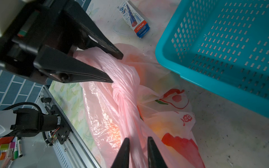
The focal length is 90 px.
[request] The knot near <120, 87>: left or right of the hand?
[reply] left
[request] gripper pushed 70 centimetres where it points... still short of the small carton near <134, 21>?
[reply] no
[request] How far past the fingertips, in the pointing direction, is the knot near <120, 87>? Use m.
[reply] 0.040 metres
